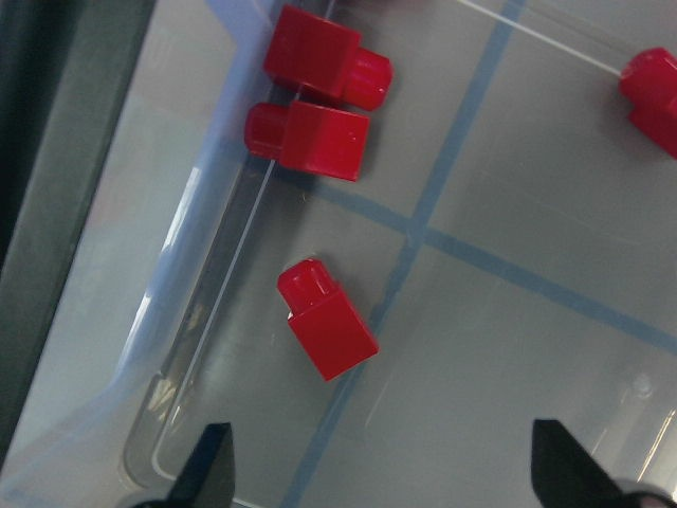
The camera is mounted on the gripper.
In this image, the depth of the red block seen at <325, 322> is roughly 24 centimeters.
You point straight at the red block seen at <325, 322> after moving 2 centimeters to the left and 2 centimeters up.
